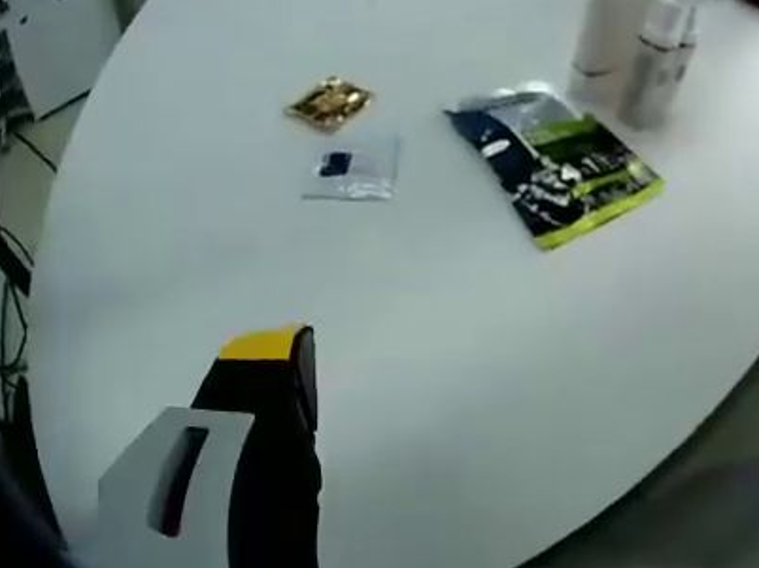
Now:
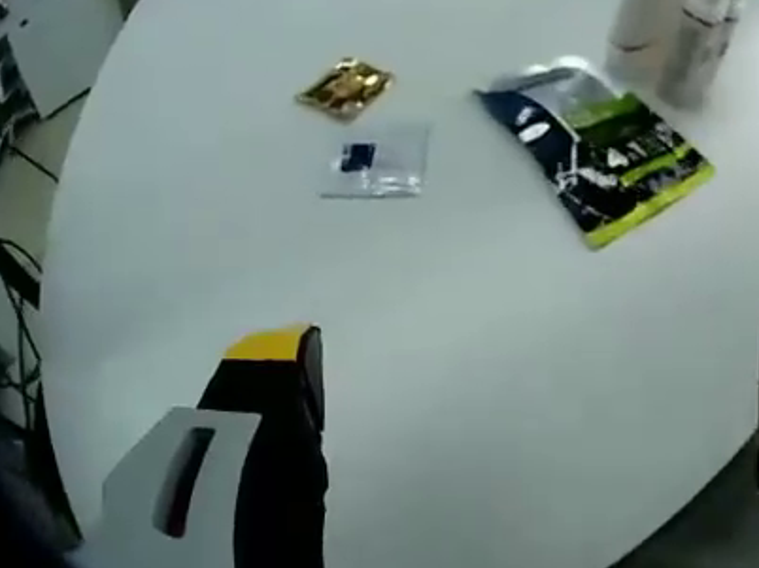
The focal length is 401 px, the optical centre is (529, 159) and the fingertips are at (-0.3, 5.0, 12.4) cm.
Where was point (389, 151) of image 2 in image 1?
[365, 159]
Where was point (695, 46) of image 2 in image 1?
[650, 69]
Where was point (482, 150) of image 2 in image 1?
[448, 162]
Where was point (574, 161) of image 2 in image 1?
[532, 174]
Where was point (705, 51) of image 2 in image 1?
[660, 74]
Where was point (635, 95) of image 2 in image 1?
[594, 116]
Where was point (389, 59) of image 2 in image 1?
[370, 77]
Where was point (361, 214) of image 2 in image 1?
[338, 216]
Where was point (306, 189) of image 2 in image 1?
[289, 192]
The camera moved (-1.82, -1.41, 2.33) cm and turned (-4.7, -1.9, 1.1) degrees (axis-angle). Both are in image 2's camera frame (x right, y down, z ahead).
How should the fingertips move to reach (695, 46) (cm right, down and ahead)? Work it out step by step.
In image 1: (650, 69)
Lens distortion: too large to triangulate
Depth by eye ≈ 27.6 cm
Right of the camera ≈ 12.5 cm
Down from the camera ≈ -8.6 cm
From the fingertips = (right, down, depth) - fingertips = (12.5, -8.6, 27.6) - (-0.3, 5.0, 12.4) = (12.8, -13.6, 15.2) cm
Between the fingers? no
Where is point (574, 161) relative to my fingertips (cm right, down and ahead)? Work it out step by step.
In image 1: (532, 174)
Lens distortion: small
Without the rotation = (532, 174) rotated by (4.7, 1.9, -1.1) degrees = (545, 141)
Parallax in x = 545 - 574 = -29 px
Pixels from centre = 545 - 529 = 16 px
Depth = (focal length * move right - pixels from centre * move ahead) / parallax = (401 * (-1.82) - 16 * 2.33) / (-29) = (-729.82 - 37.28) / (-29) = -767.1 / (-29) = 26.5 cm
Right of the camera = (x - centre x) * depth / focal length = (574 - 529) * 26.5 / 401 = 3.0 cm
Down from the camera = (y - centre y) * depth / focal length = (161 - 159) * 26.5 / 401 = 0.1 cm
From the fingertips = (right, down, depth) - fingertips = (3.0, 0.1, 26.5) - (-0.3, 5.0, 12.4) = (3.3, -4.9, 14.1) cm
Between the fingers? no
